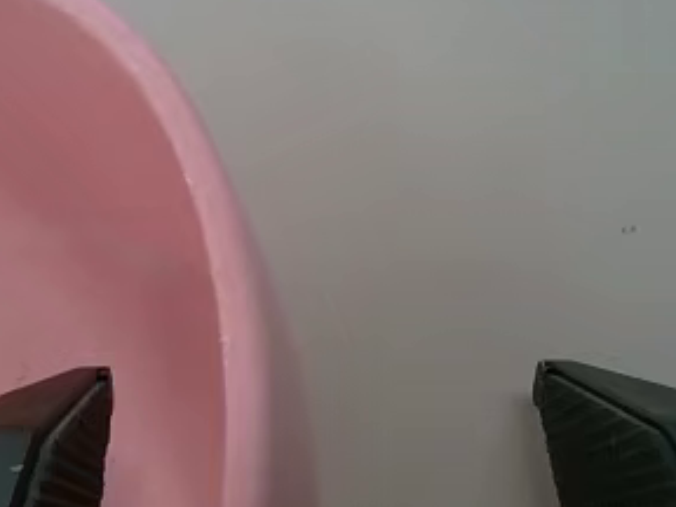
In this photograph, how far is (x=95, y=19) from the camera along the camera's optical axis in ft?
0.297

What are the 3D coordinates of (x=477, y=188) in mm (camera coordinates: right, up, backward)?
(19, 8, -128)

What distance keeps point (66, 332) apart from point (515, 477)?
6.9 centimetres

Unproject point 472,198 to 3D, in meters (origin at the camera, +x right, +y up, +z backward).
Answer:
(0.018, 0.007, -0.128)

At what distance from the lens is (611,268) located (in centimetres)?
11.6

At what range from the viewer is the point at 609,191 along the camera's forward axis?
121mm

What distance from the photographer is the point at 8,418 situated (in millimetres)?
77

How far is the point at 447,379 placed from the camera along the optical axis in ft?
0.380

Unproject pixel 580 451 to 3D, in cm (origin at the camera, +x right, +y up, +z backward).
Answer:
(2.5, -2.1, -9.8)

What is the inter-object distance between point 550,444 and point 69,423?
0.174 ft

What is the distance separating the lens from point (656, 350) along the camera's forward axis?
0.355ft

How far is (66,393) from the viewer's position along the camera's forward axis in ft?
0.281

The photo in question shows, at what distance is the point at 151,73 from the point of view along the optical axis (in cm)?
8.9

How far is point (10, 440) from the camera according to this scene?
2.87 inches
